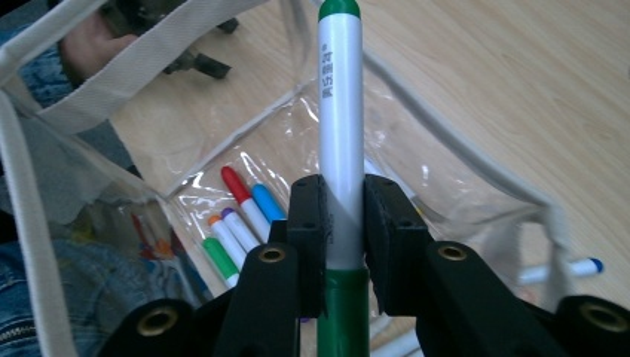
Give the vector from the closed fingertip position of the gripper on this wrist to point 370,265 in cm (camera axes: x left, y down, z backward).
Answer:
(-0.8, 1.9, 1.6)

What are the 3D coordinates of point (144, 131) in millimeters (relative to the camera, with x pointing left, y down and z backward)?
(198, -54, -375)

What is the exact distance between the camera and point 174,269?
323mm

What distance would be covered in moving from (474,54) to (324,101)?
32.9 centimetres

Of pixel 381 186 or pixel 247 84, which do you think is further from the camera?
pixel 247 84

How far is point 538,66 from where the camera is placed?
365 millimetres

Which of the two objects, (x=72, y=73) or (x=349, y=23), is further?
(x=72, y=73)

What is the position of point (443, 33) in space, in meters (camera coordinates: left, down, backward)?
(-0.156, -0.175, -0.387)

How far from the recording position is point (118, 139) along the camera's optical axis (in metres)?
0.374

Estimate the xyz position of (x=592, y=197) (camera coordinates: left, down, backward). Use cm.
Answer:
(-27.4, 1.8, -31.6)

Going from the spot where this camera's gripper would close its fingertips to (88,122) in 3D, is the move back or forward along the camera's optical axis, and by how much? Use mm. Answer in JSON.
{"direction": "forward", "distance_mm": 87}

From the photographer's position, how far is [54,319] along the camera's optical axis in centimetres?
12.1

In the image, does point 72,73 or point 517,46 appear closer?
point 72,73

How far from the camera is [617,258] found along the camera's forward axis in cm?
29.7

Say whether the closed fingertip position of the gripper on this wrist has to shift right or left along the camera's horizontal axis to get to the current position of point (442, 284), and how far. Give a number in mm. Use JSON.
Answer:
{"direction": "right", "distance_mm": 16}

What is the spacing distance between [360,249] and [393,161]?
25.0 cm

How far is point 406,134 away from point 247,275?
31.4cm

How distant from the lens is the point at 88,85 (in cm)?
19.1

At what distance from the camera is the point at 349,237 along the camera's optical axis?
0.105 meters

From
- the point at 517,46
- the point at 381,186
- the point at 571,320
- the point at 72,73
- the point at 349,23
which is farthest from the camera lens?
the point at 517,46

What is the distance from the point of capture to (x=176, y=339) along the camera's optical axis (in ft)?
0.176

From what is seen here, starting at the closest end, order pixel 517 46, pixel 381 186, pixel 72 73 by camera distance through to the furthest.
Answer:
pixel 381 186 < pixel 72 73 < pixel 517 46

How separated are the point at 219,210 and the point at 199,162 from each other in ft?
0.194

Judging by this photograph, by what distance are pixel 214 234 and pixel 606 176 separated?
39.8 centimetres

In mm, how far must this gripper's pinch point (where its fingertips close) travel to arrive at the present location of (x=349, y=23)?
72

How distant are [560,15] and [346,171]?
17.10 inches

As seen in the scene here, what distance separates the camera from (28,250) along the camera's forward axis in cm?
12.6
